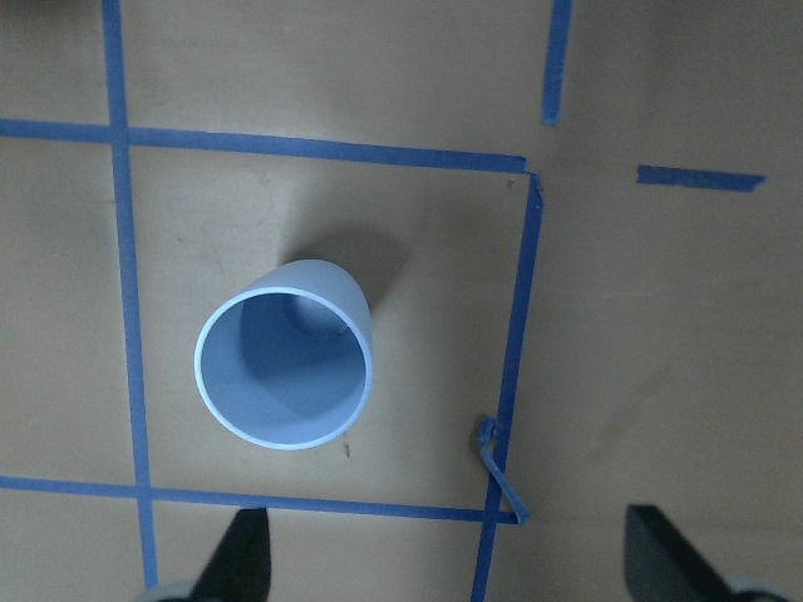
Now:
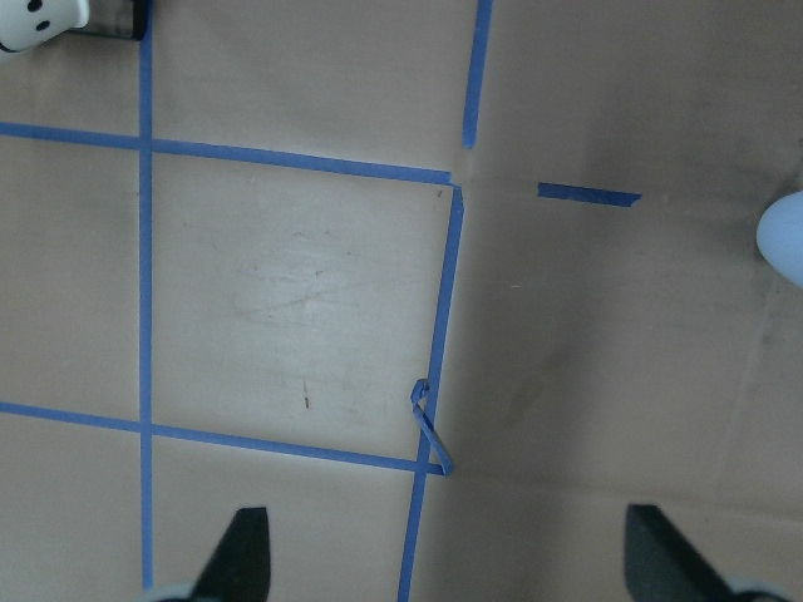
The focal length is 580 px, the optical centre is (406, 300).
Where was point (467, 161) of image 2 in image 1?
[547, 142]
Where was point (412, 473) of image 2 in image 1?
[479, 524]
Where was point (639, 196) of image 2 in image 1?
[762, 178]
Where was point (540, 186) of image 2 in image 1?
[640, 170]
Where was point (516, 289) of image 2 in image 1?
[608, 299]
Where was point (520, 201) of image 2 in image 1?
[615, 190]
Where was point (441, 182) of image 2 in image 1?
[513, 170]
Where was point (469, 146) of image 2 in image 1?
[551, 122]
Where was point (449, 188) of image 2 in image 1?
[524, 177]
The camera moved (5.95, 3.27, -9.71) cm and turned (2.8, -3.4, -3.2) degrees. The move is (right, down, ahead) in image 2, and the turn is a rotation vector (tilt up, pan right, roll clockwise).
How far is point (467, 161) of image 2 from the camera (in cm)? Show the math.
Same point in image 1: (547, 142)
Lens distortion: small
Without the rotation = (547, 142) rotated by (-2.8, 3.4, 3.2) degrees = (590, 179)
Disparity in x = 590 − 467 = 123 px
Pixels from centre = 590 − 406 = 184 px
Depth = (focal length × move right − pixels from centre × move ahead) ÷ disparity = (580 × 5.95 − 184 × (-9.71)) ÷ 123 = (3451 − (-1786.64)) ÷ 123 = 5237.64 ÷ 123 = 42.6 cm
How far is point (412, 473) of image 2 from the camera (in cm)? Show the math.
Same point in image 1: (479, 524)
Lens distortion: small
Without the rotation = (479, 524) rotated by (-2.8, 3.4, 3.2) degrees = (502, 564)
Disparity in y = 564 − 473 = 91 px
Pixels from centre = 564 − 300 = 264 px
Depth = (focal length × move down − pixels from centre × move ahead) ÷ disparity = (580 × 3.27 − 264 × (-9.71)) ÷ 91 = (1896.6 − (-2563.44)) ÷ 91 = 4460.04 ÷ 91 = 49.0 cm
